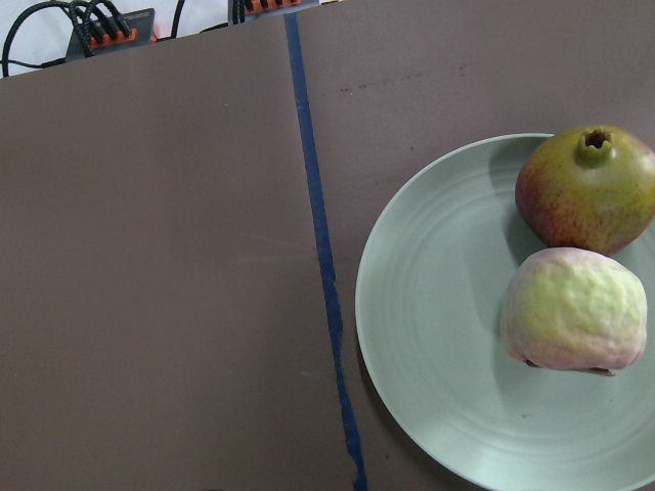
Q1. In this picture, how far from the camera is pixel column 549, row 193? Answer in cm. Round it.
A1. roughly 27 cm

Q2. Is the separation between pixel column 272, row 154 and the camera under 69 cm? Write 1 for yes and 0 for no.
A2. 1

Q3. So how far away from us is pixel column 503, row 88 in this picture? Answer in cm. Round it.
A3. roughly 36 cm

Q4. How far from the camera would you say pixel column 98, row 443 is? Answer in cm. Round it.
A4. roughly 34 cm

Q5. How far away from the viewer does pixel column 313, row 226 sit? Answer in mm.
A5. roughly 353 mm

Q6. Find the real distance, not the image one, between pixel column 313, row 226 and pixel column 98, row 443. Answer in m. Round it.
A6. roughly 0.22 m

